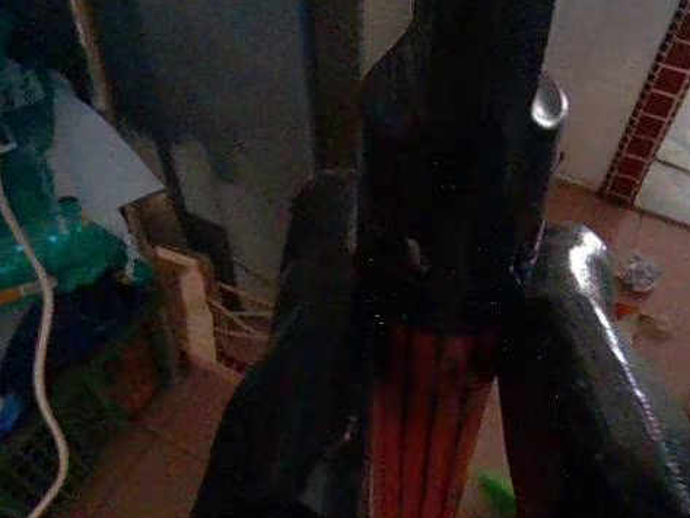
Input: Please determine whether the surface at (409, 315) is closer to the camera than the surface at (19, 181).
Options: No | Yes
Output: Yes
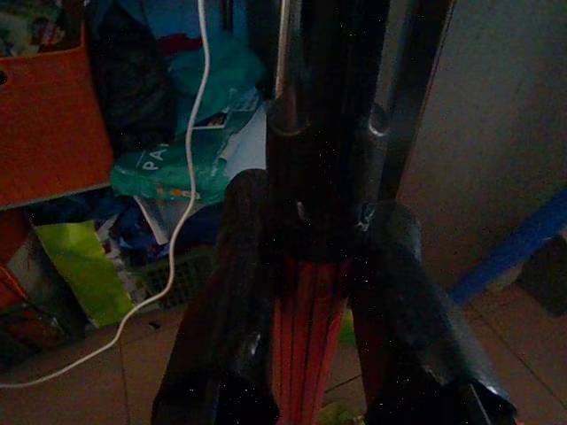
Input: Please determine whether the surface at (118, 197) is closer to the camera than the surface at (527, 54).
Options: No | Yes
Output: No
